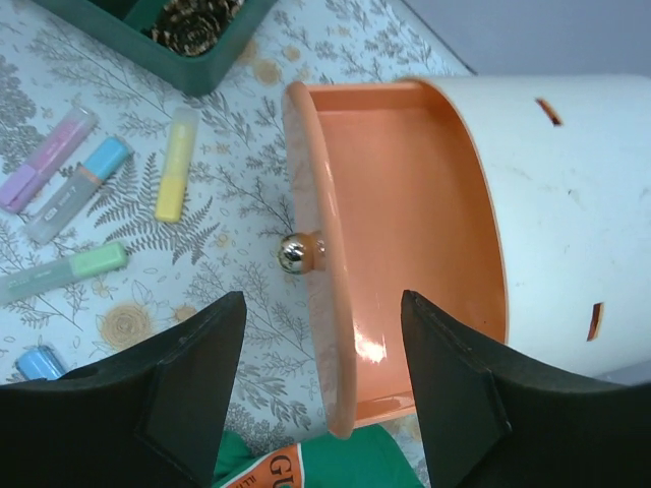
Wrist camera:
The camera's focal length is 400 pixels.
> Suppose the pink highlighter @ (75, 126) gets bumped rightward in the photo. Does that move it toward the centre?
yes
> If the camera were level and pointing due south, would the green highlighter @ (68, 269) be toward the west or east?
east
